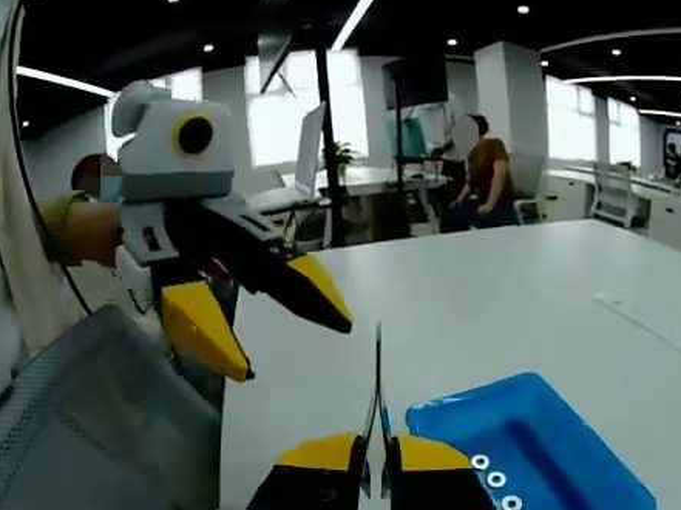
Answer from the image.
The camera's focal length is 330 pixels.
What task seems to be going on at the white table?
Grippers seem to be getting ready to pick up small white rings from a blue tray.
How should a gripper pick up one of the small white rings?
Pinch it gently by its rim with the tips of the jaws.
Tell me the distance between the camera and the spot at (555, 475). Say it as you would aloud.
seventeen centimetres
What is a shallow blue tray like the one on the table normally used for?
It is normally used to hold small items and keep them together.
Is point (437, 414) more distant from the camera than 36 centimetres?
nope
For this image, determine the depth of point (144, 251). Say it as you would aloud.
fourteen centimetres
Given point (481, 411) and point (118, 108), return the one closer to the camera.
point (118, 108)
